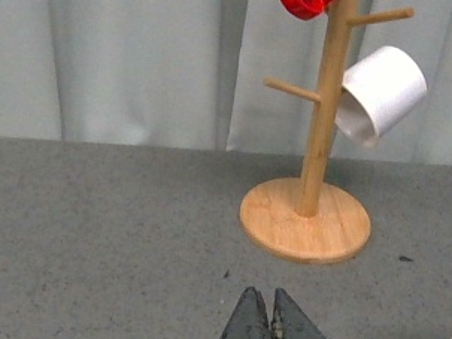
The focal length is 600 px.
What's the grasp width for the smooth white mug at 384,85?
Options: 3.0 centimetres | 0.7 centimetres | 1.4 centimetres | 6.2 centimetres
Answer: 6.2 centimetres
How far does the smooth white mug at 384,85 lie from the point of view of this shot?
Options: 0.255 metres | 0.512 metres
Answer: 0.512 metres
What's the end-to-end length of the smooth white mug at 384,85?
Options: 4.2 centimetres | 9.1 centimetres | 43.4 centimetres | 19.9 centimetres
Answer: 9.1 centimetres
